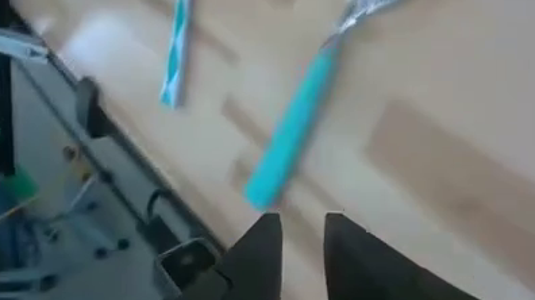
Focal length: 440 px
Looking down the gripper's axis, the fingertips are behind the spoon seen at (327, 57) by 12.9 centimetres.
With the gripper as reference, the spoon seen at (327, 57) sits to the right.
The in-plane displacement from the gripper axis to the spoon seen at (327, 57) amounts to 2.3 centimetres right and 2.4 centimetres up.
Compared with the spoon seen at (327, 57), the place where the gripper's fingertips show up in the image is lower.
